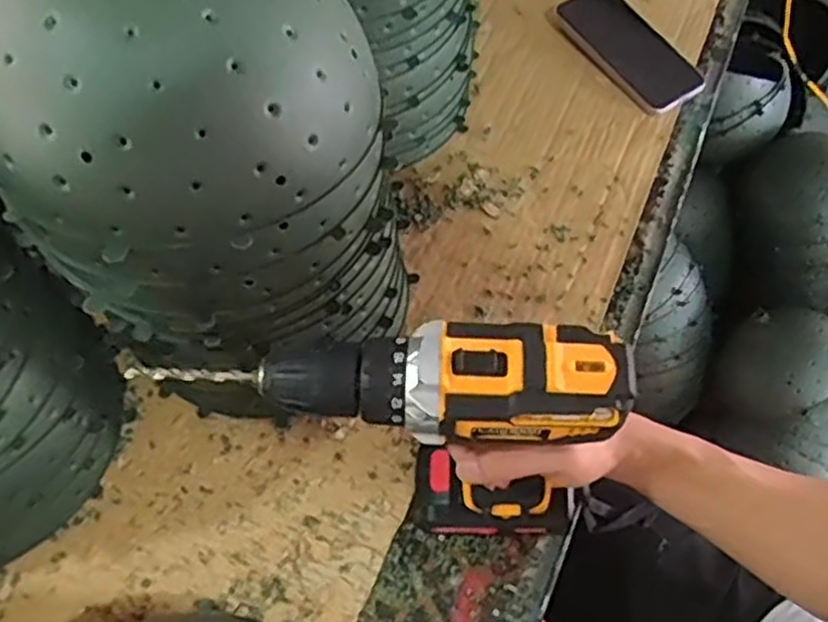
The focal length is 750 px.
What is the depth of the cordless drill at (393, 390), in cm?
44.8
